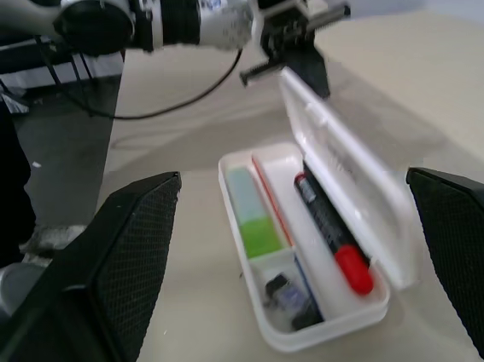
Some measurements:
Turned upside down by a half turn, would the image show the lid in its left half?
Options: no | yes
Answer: yes
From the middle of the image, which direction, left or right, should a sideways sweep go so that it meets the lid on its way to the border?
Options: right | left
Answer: right
